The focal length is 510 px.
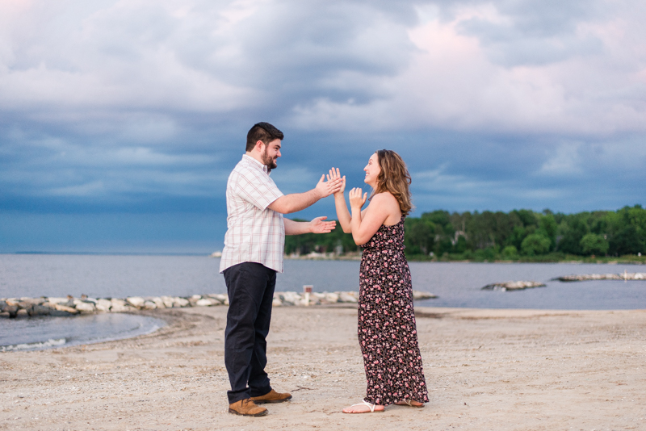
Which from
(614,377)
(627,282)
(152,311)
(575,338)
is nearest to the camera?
(614,377)

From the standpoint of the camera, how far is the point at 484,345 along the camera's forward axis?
10.8 metres

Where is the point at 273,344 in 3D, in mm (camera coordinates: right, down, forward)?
(-1191, 3089, 12211)

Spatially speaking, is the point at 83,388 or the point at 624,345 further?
the point at 624,345

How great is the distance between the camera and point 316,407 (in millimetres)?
4867

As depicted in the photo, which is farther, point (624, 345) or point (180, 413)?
point (624, 345)

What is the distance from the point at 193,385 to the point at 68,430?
2197 millimetres

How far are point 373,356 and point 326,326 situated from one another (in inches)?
472

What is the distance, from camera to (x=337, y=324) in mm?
17031

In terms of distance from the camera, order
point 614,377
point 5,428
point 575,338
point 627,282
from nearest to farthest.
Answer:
1. point 5,428
2. point 614,377
3. point 575,338
4. point 627,282

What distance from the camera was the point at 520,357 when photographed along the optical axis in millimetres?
8172

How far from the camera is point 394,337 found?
15.0ft

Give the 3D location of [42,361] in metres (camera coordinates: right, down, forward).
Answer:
(-5.42, 2.83, 9.84)

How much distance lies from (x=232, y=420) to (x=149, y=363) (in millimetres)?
5301

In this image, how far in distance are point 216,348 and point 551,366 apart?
7311 millimetres

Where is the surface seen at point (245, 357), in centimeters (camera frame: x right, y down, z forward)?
(-70, 130, 464)

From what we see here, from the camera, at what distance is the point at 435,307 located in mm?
25234

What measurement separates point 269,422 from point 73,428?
169 cm

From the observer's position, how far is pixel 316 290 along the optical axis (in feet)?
142

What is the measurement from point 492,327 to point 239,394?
12.5 metres

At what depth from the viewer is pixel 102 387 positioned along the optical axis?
6.63 m

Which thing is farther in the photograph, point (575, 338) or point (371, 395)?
point (575, 338)

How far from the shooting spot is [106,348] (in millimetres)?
12117
